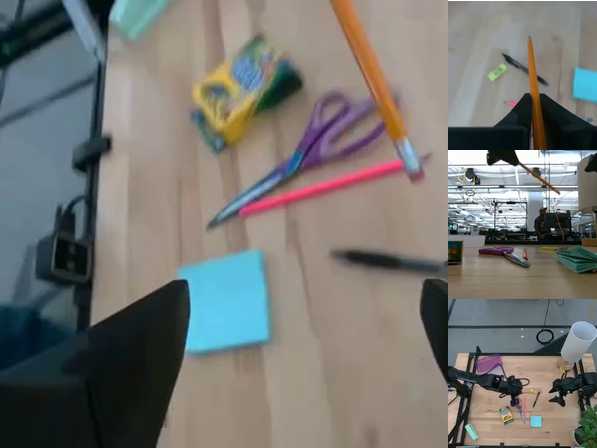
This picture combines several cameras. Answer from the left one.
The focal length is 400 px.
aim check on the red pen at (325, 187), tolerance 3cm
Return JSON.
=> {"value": false}
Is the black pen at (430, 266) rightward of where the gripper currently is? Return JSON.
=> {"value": true}
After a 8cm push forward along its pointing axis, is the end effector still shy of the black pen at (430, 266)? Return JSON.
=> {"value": true}
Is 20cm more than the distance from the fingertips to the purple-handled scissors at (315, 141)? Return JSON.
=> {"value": false}
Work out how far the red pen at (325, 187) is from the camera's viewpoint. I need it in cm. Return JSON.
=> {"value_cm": 35.4}
